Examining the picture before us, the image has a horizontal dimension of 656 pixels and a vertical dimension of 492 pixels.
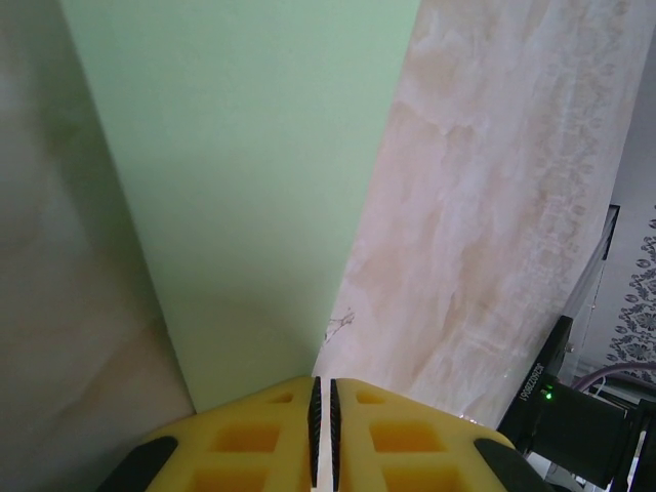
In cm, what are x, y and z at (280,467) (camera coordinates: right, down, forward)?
(-0.6, 3.1, 5.6)

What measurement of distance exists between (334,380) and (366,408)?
0.047ft

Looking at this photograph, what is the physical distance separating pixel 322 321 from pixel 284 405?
22 millimetres

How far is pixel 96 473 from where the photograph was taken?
0.061 metres

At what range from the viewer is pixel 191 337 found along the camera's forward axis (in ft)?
0.220

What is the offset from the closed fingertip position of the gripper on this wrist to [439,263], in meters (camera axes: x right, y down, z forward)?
(0.039, -0.029, 0.041)

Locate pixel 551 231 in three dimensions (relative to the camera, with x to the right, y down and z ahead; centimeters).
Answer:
(14.6, -1.2, 25.4)

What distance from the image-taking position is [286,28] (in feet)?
0.210

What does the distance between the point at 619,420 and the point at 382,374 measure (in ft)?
0.926

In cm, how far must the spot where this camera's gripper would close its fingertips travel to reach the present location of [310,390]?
1.3

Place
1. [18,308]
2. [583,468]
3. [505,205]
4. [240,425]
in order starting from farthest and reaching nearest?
[583,468] → [505,205] → [240,425] → [18,308]

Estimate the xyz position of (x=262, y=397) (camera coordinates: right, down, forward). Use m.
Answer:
(-0.011, 0.029, 0.079)

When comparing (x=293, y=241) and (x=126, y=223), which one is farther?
(x=293, y=241)

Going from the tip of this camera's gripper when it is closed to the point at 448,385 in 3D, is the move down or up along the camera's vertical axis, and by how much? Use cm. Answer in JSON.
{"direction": "down", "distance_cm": 2.6}

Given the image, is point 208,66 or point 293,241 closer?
point 208,66

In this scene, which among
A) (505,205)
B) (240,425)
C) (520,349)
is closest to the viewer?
(240,425)

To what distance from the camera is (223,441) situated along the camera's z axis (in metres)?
0.069

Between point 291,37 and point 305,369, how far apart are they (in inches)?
2.66

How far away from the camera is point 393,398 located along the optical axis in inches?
3.10

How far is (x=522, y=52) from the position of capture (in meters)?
0.141

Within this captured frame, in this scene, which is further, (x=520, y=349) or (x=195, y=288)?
(x=520, y=349)

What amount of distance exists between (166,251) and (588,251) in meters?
0.458

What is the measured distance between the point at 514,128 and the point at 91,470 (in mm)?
165

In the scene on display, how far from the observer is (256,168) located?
0.221 feet

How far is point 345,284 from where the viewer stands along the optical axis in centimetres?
9.7

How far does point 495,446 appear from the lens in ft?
0.202

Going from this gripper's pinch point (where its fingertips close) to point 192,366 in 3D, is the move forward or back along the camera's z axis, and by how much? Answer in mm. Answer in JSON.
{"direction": "back", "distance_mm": 25}
